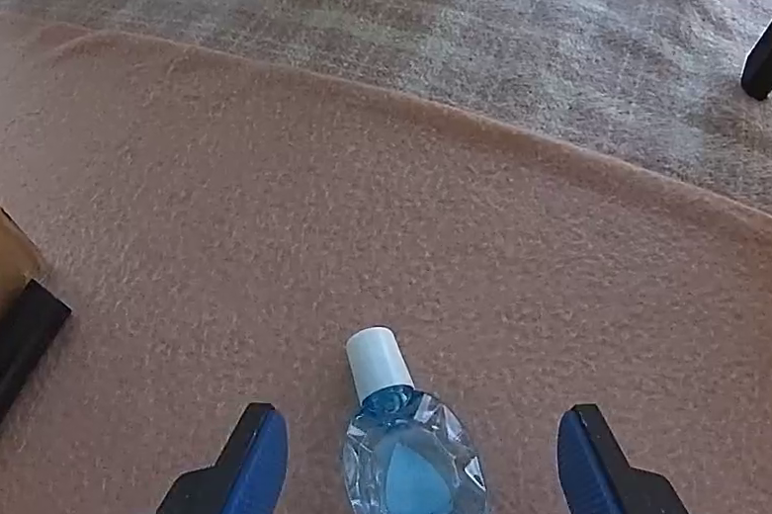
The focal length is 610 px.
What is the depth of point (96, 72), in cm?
21.9
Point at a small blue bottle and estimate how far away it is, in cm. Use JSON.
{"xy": [408, 459], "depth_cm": 13.0}
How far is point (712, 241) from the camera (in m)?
0.173
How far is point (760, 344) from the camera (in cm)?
15.6
